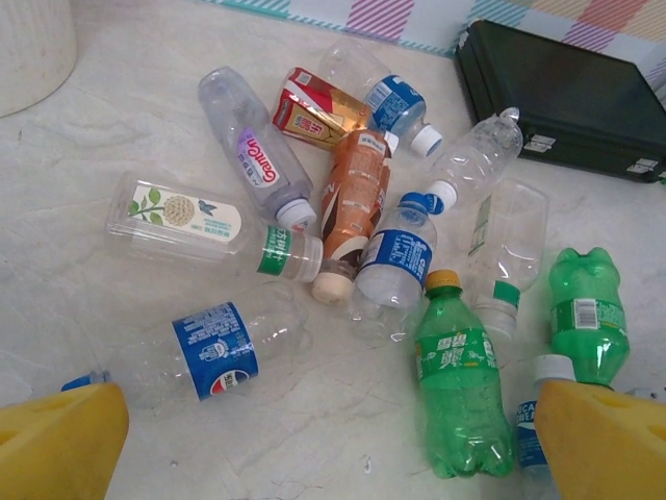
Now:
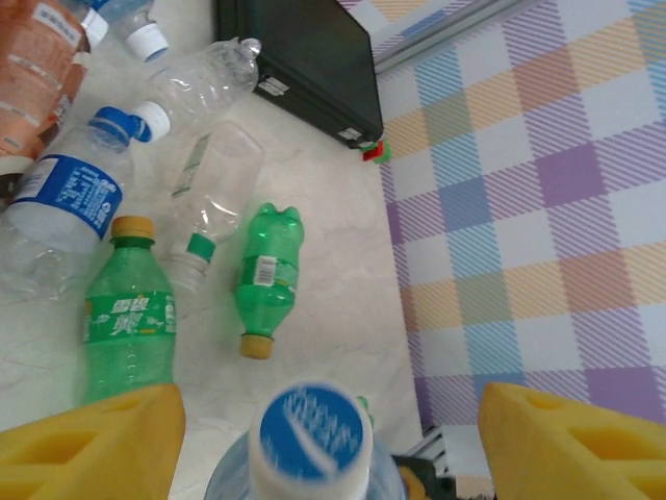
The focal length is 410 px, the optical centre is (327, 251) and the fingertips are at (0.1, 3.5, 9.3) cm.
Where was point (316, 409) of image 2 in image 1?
out of view
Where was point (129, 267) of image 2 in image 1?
[445, 311]
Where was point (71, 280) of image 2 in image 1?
[407, 321]
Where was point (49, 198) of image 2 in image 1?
[384, 259]
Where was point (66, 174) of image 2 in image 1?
[391, 241]
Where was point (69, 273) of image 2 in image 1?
[405, 315]
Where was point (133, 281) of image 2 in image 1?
[450, 323]
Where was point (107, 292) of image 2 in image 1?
[431, 333]
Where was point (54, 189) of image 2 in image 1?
[386, 252]
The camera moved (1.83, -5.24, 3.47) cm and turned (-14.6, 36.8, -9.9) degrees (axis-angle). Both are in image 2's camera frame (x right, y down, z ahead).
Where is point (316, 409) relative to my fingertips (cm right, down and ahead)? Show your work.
In image 1: out of view, so can't triangulate
Depth ≈ 10.1 cm
Right of the camera = (x - centre x) * depth / focal length = (316 - 327) * 10.1 / 410 = -0.3 cm
Down from the camera = (y - centre y) * depth / focal length = (409 - 251) * 10.1 / 410 = 3.9 cm
Offset = (right, down, depth) - fingertips = (-0.3, 3.9, 10.1) - (0.1, 3.5, 9.3) = (-0.4, 0.4, 0.8) cm
Is that point where the fingertips would close? maybe
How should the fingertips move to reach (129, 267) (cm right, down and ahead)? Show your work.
In image 1: (445, 311)
Lens distortion: small
With the camera's turn undone = (445, 311) rotated by (14.6, -36.8, 9.9) degrees = (169, 199)
Shift in y = 199 - 267 = -68 px
Pixels from centre = 199 - 251 = -52 px
Depth = (focal length * move down - pixels from centre * move ahead) / shift = (410 * (-5.24) - (-52) * 3.47) / (-68) = (-2148.4 - (-180.44)) / (-68) = -1967.96 / (-68) = 28.9 cm
Right of the camera = (x - centre x) * depth / focal length = (129 - 327) * 28.9 / 410 = -14.0 cm
Down from the camera = (y - centre y) * depth / focal length = (267 - 251) * 28.9 / 410 = 1.1 cm
Offset = (right, down, depth) - fingertips = (-14.0, 1.1, 28.9) - (0.1, 3.5, 9.3) = (-14.1, -2.4, 19.6) cm
Is that point where the fingertips would close? no
